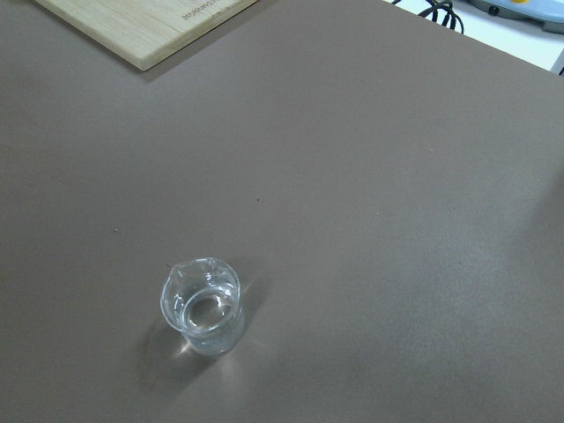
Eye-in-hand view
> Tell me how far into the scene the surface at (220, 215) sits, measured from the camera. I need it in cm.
35.8 centimetres
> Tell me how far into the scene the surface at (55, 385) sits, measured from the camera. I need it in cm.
28.2 centimetres
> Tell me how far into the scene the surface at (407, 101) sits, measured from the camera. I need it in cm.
43.5 centimetres
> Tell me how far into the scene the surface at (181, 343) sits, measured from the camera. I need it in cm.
29.7 centimetres
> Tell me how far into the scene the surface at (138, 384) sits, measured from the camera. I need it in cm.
28.1 centimetres
